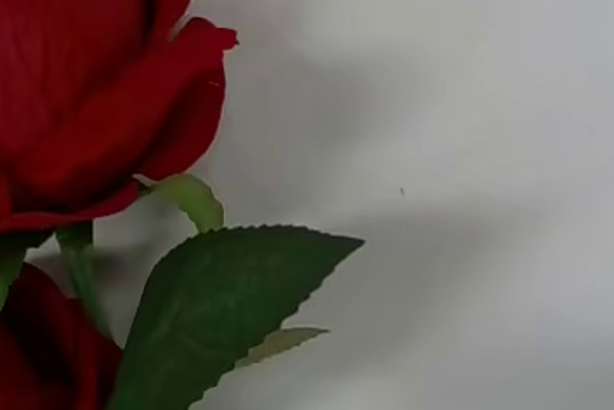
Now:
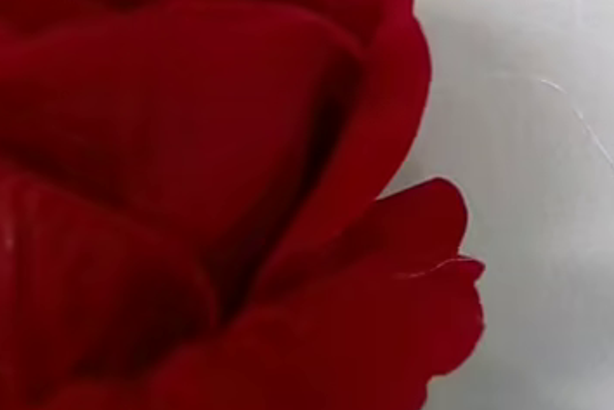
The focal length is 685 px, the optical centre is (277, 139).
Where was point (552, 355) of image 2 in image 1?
[279, 147]
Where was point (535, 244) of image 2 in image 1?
[255, 85]
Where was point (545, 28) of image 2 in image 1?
out of view
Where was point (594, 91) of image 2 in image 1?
out of view
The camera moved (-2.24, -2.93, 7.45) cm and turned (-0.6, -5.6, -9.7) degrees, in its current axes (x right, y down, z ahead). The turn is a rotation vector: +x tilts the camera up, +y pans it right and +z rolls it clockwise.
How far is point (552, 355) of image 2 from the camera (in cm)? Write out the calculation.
In image 1: (279, 147)
Lens distortion: small
With the camera's turn undone = (279, 147) rotated by (0.6, 5.6, 9.7) degrees = (345, 146)
Shift in y = 146 - 355 = -209 px
Pixels from centre = 146 - 139 = 7 px
Depth = (focal length × move down - pixels from centre × move ahead) / shift = (685 × (-2.93) - 7 × 7.45) / (-209) = (-2007.05 - 52.15) / (-209) = -2059.2 / (-209) = 9.9 cm
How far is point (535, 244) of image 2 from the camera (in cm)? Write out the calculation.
In image 1: (255, 85)
Lens distortion: small
With the camera's turn undone = (255, 85) rotated by (0.6, 5.6, 9.7) degrees = (332, 80)
Shift in x = 332 - 535 = -203 px
Pixels from centre = 332 - 277 = 55 px
Depth = (focal length × move right - pixels from centre × move ahead) / shift = (685 × (-2.24) - 55 × 7.45) / (-203) = (-1534.4 - 409.75) / (-203) = -1944.15 / (-203) = 9.6 cm
